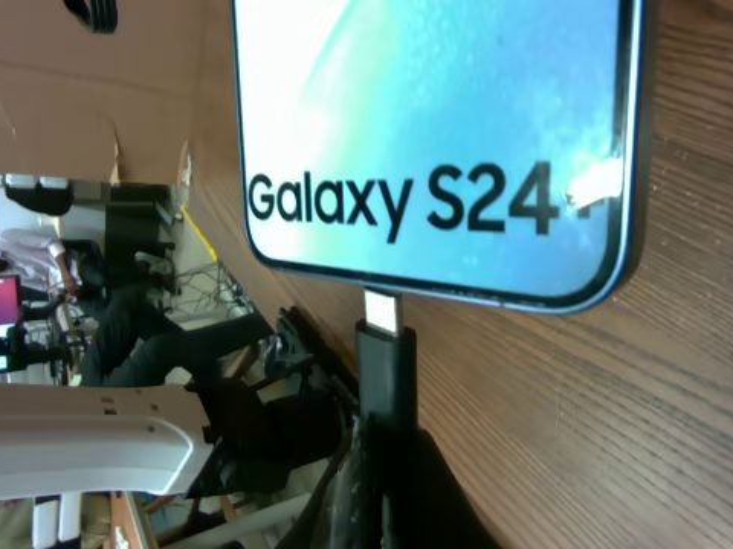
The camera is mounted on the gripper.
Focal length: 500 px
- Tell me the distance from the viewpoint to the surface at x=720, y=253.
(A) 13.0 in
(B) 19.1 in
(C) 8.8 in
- (C) 8.8 in
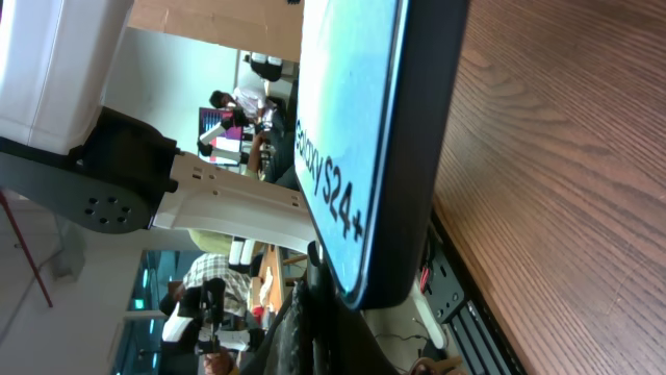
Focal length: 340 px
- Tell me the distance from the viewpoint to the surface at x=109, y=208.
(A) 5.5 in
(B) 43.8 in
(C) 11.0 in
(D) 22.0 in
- (C) 11.0 in
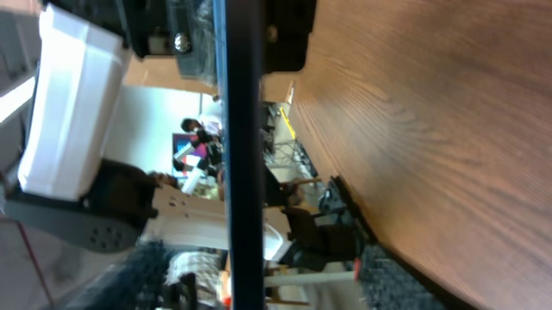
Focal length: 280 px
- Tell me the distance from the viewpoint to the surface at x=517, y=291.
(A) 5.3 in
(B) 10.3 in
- (B) 10.3 in
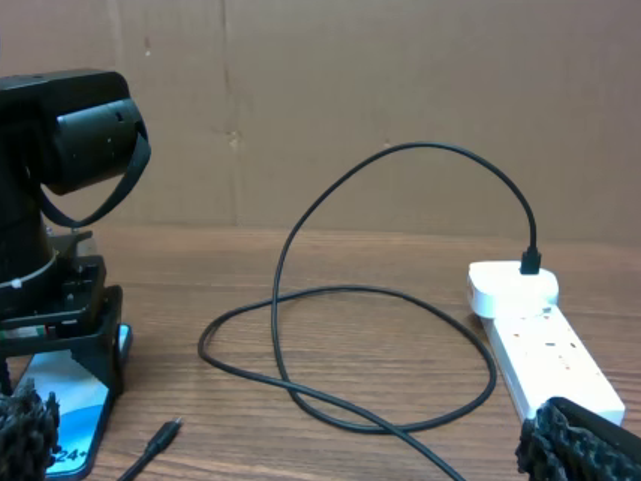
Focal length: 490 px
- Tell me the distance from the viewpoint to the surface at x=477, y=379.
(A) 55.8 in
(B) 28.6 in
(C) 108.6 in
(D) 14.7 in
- (D) 14.7 in
